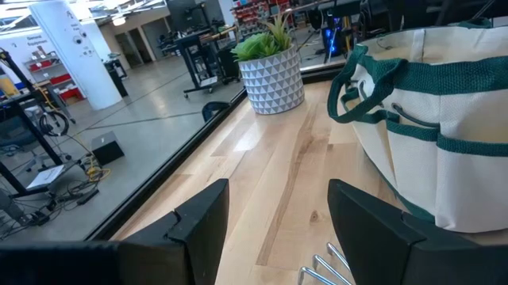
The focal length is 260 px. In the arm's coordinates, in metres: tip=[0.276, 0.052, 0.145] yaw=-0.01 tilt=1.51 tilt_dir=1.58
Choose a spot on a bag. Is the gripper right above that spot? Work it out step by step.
Bag: at (422, 77)
Where the gripper would land: below the image
Error right in the image ≈ 0.107 m
Error up in the image ≈ 0.083 m
Image right, in the arm's axes = (cos(yaw), sin(yaw)) = (cos(-0.01), sin(-0.01)) = (1.000, -0.010)
Image up, in the arm's axes = (-sin(yaw), cos(yaw)) = (0.010, 1.000)
Move = error right × image right + error up × image up = 0.107 × (1.000, -0.010) + 0.083 × (0.010, 1.000) = (0.108, 0.082) m
New position = tip + move = (0.276, 0.052) + (0.108, 0.082) = (0.384, 0.134) m
Length of the move = √(0.108² + 0.082²) = 0.136 m
Lined up (within 0.02 m)? 0.136 ≥ 0.02, so no
